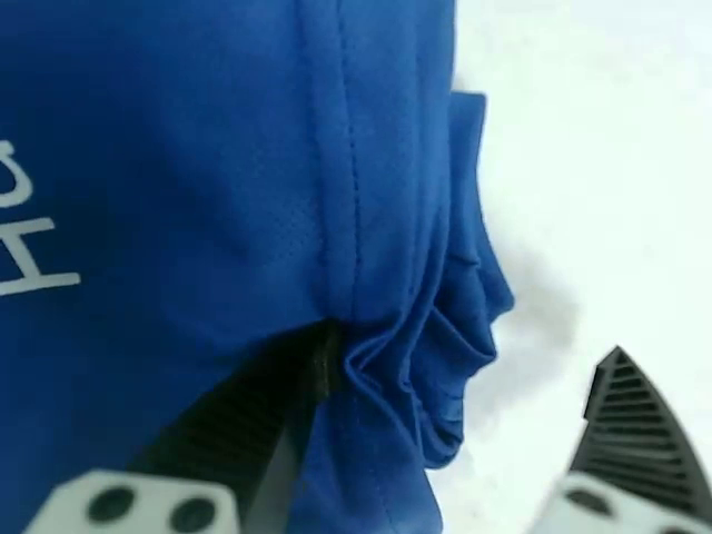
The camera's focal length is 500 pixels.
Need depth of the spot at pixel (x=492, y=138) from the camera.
94 millimetres

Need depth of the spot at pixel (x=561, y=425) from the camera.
128 millimetres

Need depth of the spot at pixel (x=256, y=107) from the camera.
87 millimetres

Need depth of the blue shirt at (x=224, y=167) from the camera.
92 millimetres

